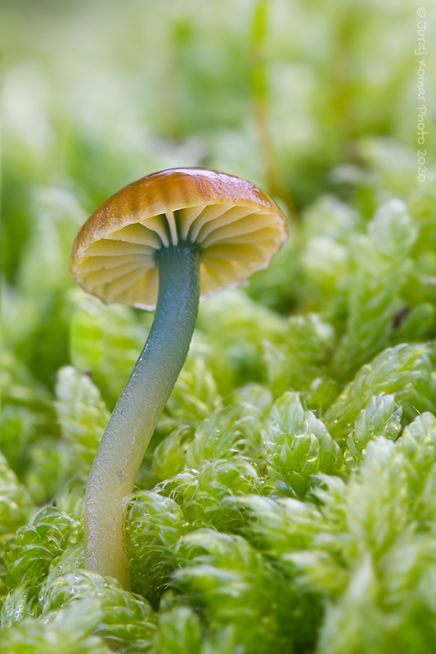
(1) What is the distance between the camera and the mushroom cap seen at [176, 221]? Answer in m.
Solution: approx. 0.068 m
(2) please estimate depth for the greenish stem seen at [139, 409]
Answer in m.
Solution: approx. 0.066 m
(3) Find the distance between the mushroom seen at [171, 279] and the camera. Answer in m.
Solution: approx. 0.070 m
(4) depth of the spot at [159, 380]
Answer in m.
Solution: approx. 0.067 m
